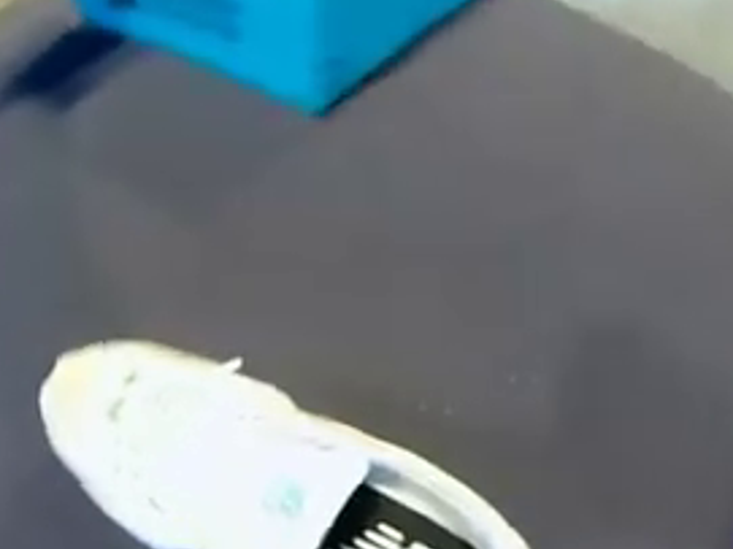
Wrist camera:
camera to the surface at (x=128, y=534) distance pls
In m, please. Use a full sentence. Measured from the camera, the surface at (x=128, y=534) is 0.296 meters away.
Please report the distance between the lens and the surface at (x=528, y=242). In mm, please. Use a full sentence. In camera coordinates, the surface at (x=528, y=242) has a depth of 402 millimeters.
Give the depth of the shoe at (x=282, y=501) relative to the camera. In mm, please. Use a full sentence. From the viewpoint of this photo, the shoe at (x=282, y=501) is 208 millimeters away.
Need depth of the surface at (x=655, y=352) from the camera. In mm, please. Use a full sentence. In this image, the depth of the surface at (x=655, y=352) is roughly 356 millimeters.
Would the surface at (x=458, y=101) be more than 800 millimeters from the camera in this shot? nope
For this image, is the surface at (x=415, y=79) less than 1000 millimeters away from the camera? yep
